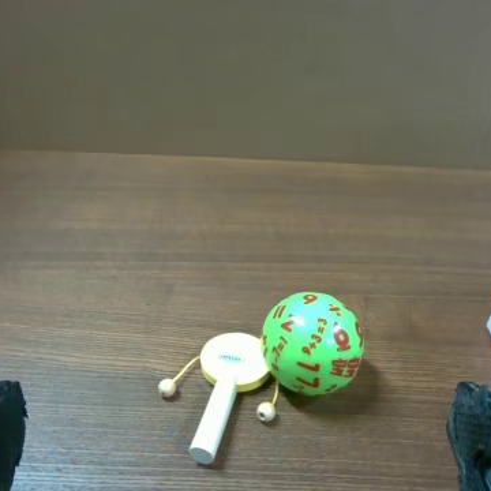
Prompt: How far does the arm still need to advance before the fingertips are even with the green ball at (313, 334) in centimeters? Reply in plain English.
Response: Measured along the approach axis, the fingertips are short of the green ball at (313, 334) by 14.2 centimetres.

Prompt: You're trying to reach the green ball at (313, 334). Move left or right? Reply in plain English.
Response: The lateral correction needed for the green ball at (313, 334) is to the right.

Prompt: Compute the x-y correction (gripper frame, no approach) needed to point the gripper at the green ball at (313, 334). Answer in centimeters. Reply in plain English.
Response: In the gripper frame, pointing the fingers straight at the green ball at (313, 334) calls for a shift of 4.4 centimetres to the right and 9.0 centimetres down.

